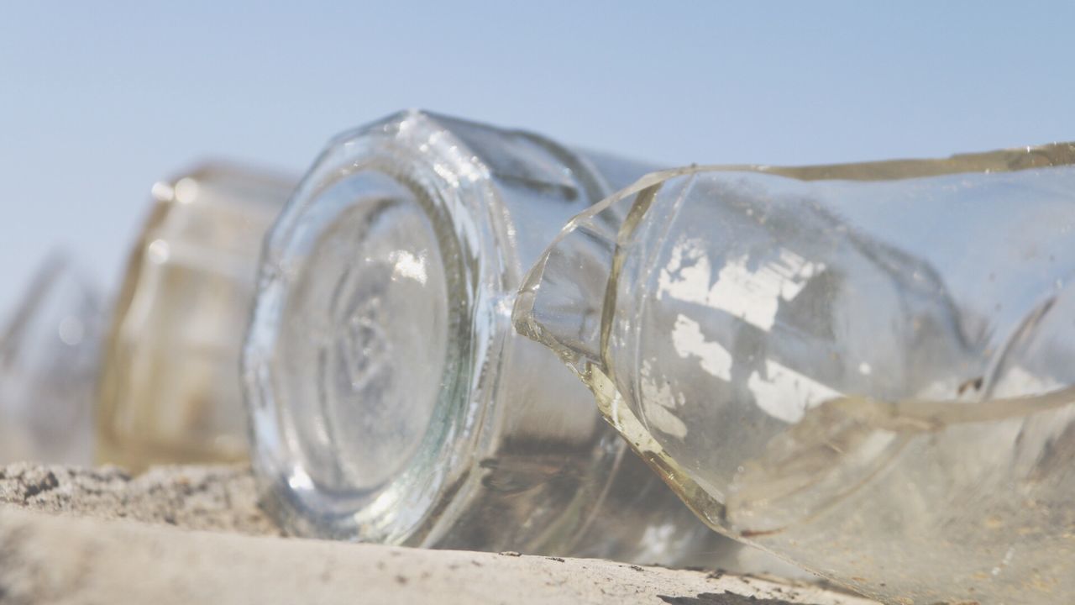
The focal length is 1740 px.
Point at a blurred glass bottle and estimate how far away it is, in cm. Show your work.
Position in the image: (437, 357)
Edge pixels: (338, 138), (532, 551)
Size in the image = sqrt((532 - 338)^2 + (551 - 138)^2) = 456 px
Physical size: about 6.8 cm
Depth = focal length * physical size / size in the image = 1740 * 6.8 / 456 = 25.9 cm
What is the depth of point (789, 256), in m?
0.205
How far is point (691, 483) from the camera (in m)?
0.214
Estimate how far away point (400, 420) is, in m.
0.260
